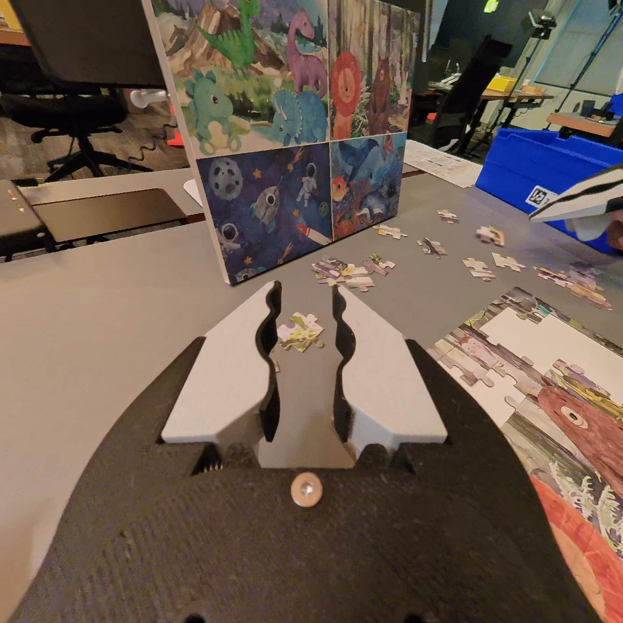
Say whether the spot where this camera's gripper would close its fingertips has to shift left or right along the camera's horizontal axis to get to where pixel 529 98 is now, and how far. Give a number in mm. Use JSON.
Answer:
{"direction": "right", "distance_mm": 2593}

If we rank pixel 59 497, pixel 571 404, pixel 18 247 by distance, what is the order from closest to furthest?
pixel 59 497, pixel 571 404, pixel 18 247

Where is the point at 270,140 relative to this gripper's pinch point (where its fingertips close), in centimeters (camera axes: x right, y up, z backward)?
(-3.6, 13.9, -8.1)

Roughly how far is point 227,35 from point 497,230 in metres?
0.444

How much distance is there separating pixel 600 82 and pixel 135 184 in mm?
6756

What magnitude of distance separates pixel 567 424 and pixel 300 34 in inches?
14.93

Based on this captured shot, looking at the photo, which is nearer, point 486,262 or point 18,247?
point 18,247

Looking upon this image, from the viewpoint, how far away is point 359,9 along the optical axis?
9.65 inches

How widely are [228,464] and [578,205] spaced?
0.435 meters

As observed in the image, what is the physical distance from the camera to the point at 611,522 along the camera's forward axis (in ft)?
0.522

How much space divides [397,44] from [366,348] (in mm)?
374

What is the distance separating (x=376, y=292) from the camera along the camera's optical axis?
285 millimetres

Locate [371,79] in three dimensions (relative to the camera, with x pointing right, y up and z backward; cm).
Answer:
(6.6, 25.3, -28.6)

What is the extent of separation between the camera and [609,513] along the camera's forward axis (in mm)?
162

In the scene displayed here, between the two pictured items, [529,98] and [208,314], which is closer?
[208,314]

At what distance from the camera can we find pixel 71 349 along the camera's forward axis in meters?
0.195

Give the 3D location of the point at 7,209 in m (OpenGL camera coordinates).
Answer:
(-0.311, 0.105, -0.268)

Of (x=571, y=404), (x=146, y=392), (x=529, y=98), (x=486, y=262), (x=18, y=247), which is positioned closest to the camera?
(x=146, y=392)

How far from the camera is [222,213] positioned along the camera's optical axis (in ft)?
0.743

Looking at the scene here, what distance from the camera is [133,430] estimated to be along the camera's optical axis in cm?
6.4

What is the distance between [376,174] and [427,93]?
2.344 metres

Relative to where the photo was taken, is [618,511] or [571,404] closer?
[618,511]

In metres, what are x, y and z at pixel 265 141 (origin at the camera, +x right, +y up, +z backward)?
(-0.041, 0.150, -0.231)

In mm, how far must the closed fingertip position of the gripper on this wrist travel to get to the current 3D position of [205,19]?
193

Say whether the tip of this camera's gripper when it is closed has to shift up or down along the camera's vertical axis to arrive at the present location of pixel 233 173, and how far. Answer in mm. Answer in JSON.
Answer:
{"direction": "up", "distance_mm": 102}

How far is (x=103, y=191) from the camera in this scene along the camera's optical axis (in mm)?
360

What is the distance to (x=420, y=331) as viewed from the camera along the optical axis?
0.251 m
